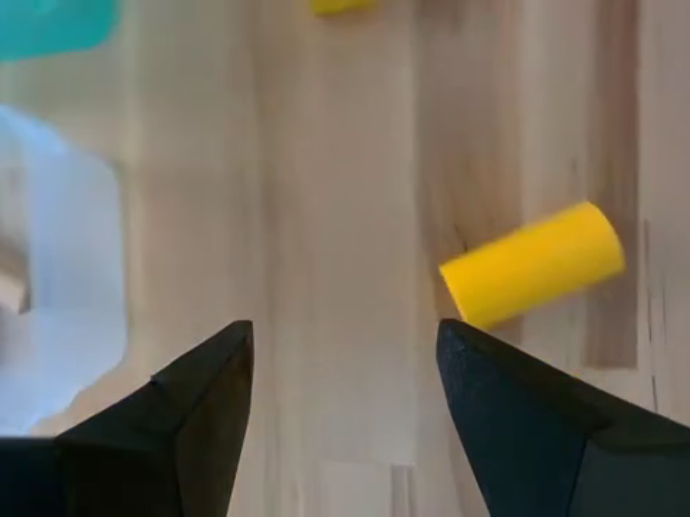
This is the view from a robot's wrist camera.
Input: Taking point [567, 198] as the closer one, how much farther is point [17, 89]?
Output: about 4 centimeters
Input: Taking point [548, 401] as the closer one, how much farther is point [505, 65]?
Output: about 13 centimeters
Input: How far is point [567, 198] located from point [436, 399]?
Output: about 10 centimeters
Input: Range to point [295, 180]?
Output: about 21 centimeters
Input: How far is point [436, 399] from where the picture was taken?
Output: about 21 centimeters
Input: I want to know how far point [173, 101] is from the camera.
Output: about 22 centimeters
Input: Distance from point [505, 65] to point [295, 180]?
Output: about 10 centimeters
